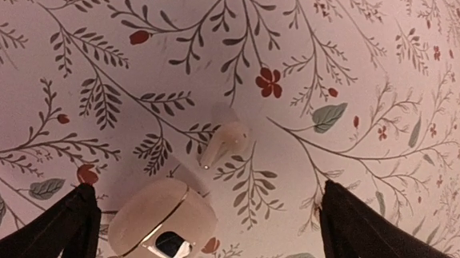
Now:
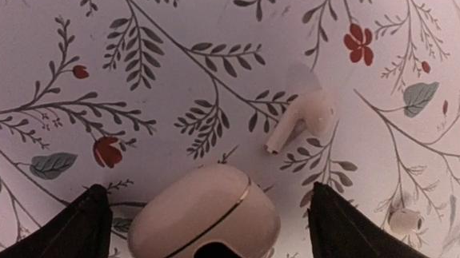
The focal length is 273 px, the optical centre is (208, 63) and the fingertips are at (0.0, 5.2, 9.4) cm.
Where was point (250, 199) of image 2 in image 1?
[189, 200]
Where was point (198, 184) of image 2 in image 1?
[153, 192]
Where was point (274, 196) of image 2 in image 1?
[211, 199]
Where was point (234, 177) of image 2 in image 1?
[176, 186]
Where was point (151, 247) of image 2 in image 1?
[126, 239]
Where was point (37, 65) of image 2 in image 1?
[29, 115]
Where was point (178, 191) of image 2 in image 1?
[140, 198]
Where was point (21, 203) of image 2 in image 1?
[22, 221]
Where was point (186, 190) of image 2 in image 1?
[145, 197]
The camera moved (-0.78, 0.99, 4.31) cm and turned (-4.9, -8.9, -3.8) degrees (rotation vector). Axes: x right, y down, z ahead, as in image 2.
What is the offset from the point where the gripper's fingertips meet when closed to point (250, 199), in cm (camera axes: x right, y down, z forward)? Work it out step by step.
In image 1: (189, 200)
Lens distortion: too large to triangulate
Depth ~ 8.2 cm
Right of the camera ~ 1.4 cm
Down from the camera ~ 4.5 cm
From the fingertips = (right, down, depth) - fingertips = (1.4, 4.5, 8.2) - (0.0, 5.2, 9.4) = (1.4, -0.7, -1.2) cm
Between the fingers? maybe
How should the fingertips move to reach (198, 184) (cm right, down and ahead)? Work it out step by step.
In image 1: (153, 192)
Lens distortion: too large to triangulate
Depth ~ 8.7 cm
Right of the camera ~ -0.4 cm
Down from the camera ~ 4.1 cm
From the fingertips = (right, down, depth) - fingertips = (-0.4, 4.1, 8.7) - (0.0, 5.2, 9.4) = (-0.4, -1.1, -0.7) cm
Between the fingers? maybe
